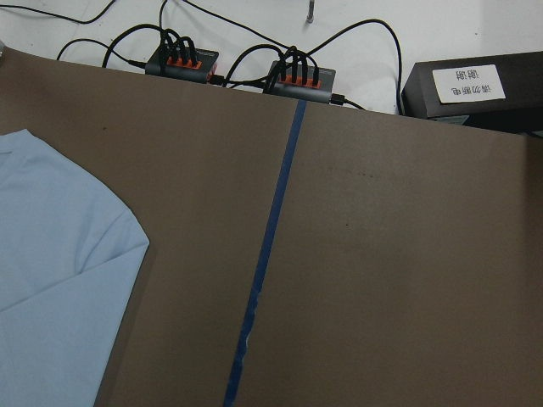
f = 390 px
**Question:** Work out how much farther pixel column 489, row 125 lies from the camera than pixel column 358, row 298 does.
Options: 18 centimeters | 7 centimeters | 28 centimeters | 11 centimeters
**Answer:** 11 centimeters

**Question:** Work out how much farther pixel column 370, row 84 lies from the camera than pixel column 210, row 190 does.
Options: 15 centimeters | 10 centimeters
**Answer:** 15 centimeters

**Question:** Work out how much farther the black box at column 475, row 85 lies from the camera than pixel column 506, row 289 does.
Options: 15 centimeters | 21 centimeters | 7 centimeters | 11 centimeters
**Answer:** 11 centimeters

**Question:** Quick one: depth of pixel column 55, row 265?
Options: 12 centimeters | 22 centimeters | 40 centimeters
**Answer:** 40 centimeters

